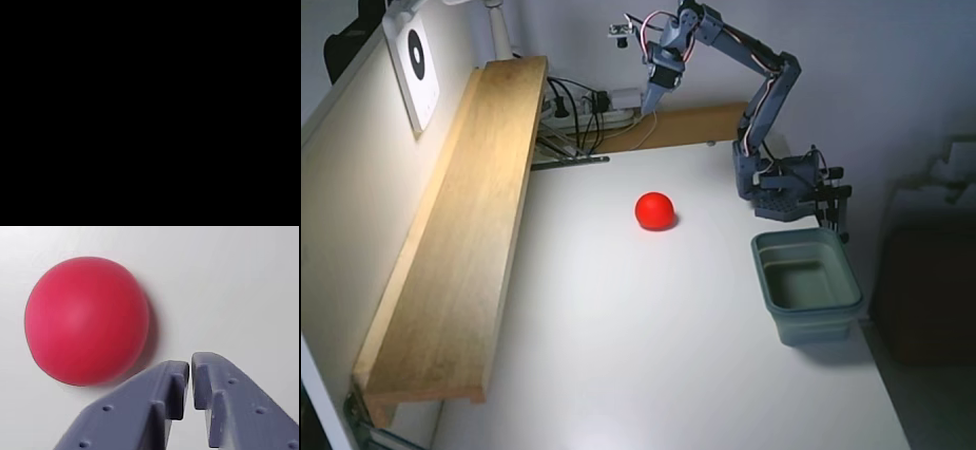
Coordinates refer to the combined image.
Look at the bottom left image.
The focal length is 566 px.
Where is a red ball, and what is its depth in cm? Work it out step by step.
Pixel: (88, 320)
Opposite edges: (88, 257), (88, 386)
Size in the image = 386 - 257 = 129 px
Real size ≈ 5.8 cm
Distance = focal length × real size / size in the image = 566 × 5.8 / 129 = 25.4 cm
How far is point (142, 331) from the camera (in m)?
0.252
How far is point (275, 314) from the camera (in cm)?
29.7
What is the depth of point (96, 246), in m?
0.299
